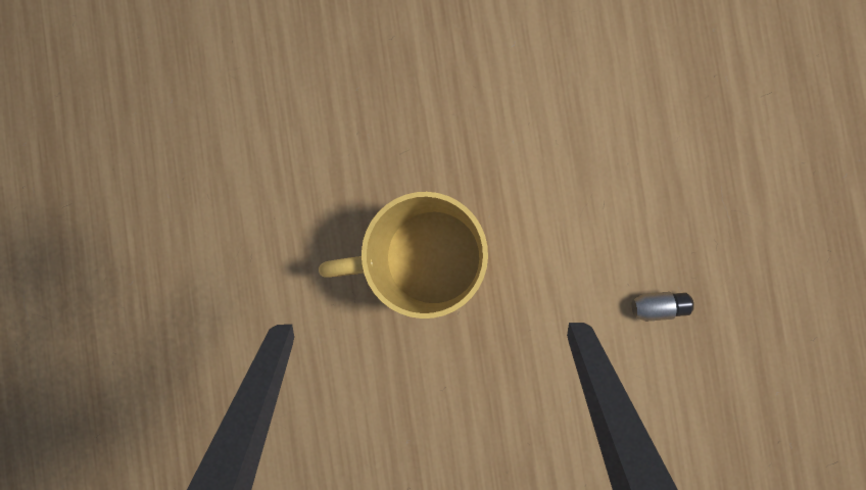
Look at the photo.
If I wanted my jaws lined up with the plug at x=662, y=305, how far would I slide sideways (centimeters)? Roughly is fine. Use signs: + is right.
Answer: 16
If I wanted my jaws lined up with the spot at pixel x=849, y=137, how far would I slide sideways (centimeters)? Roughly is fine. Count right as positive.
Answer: 31
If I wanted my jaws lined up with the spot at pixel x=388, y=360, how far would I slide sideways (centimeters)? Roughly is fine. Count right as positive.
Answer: -3
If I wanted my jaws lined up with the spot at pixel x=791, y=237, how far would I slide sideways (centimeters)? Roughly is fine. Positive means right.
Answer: 27
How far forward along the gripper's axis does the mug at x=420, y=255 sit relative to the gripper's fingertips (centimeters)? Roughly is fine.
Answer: 27
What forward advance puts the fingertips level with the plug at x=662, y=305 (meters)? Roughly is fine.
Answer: 0.22
